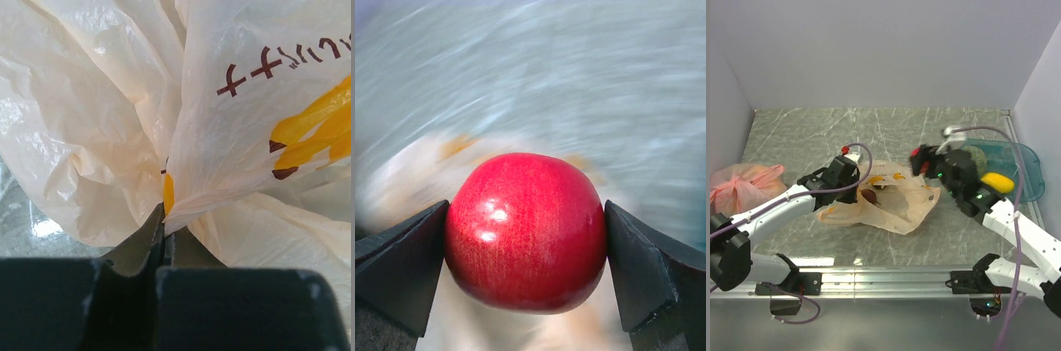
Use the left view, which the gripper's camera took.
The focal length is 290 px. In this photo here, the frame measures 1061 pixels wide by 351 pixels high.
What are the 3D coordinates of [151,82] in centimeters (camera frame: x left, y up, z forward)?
(1.6, 6.1, 19.0)

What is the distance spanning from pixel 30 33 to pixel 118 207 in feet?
0.43

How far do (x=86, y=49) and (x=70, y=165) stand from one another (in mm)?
78

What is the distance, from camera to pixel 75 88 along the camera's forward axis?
194 millimetres

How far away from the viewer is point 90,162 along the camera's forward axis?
0.19 m

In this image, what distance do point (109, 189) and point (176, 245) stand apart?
0.12 meters

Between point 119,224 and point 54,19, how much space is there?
14.7 cm

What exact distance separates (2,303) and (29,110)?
0.588 ft

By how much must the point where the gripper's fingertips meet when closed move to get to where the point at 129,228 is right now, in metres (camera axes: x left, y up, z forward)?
(0.031, -0.021, 0.064)

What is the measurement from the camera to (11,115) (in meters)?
0.18

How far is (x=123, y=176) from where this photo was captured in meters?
0.20

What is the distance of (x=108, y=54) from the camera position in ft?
0.62

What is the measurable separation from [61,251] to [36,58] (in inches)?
5.85

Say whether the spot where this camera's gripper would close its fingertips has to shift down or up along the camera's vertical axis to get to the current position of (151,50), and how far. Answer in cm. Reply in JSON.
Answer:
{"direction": "up", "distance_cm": 10.0}

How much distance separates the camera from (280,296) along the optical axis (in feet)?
0.10

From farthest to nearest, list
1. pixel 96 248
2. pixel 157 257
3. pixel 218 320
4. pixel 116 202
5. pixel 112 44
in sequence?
pixel 96 248 → pixel 116 202 → pixel 112 44 → pixel 157 257 → pixel 218 320

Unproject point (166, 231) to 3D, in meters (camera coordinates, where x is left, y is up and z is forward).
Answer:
(0.003, -0.021, 0.106)

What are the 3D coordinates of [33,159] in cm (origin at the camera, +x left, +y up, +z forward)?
(9.2, 1.1, 18.7)

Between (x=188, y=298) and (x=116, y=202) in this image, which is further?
(x=116, y=202)

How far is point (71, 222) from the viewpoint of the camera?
196mm

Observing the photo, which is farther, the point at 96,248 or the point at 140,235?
the point at 96,248

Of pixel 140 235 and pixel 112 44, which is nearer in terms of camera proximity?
pixel 140 235

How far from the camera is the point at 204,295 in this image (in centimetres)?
3.1

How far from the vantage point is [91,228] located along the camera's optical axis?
205 mm

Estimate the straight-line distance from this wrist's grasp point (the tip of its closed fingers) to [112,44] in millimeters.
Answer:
118

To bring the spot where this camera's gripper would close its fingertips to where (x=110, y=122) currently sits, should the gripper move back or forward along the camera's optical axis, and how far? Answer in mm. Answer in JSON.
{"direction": "forward", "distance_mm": 50}

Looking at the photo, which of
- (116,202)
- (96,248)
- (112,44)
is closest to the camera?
(112,44)
